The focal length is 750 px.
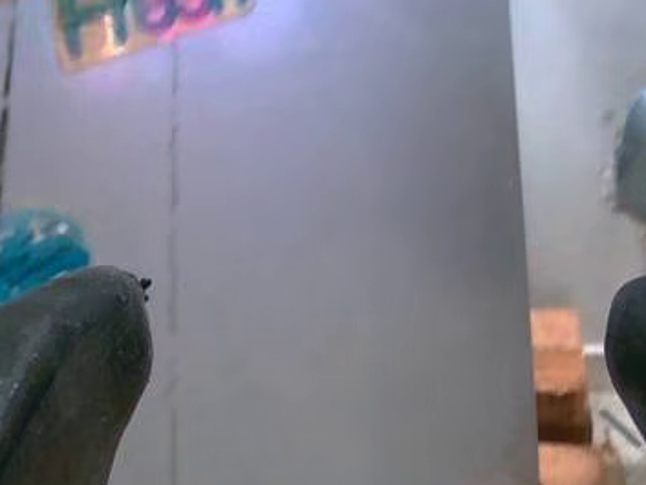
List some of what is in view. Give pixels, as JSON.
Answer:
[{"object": "door", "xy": [295, 282]}]

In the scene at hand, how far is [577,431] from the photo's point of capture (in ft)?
3.169

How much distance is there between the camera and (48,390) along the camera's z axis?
6.8cm

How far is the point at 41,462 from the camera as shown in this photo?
68 millimetres

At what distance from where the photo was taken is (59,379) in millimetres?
71

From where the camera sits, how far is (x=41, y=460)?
0.068 m

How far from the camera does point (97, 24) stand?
0.395 m

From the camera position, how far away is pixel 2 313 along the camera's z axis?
80 millimetres

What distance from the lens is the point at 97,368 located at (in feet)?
0.264
